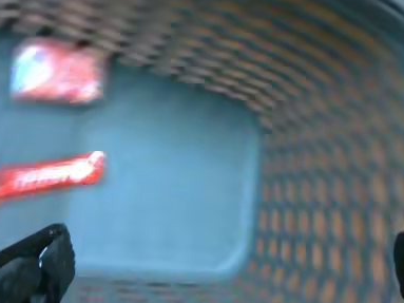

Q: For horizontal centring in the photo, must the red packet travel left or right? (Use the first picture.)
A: right
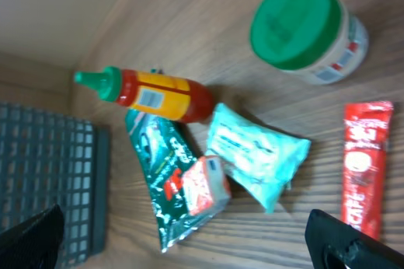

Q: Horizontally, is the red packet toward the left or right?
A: right
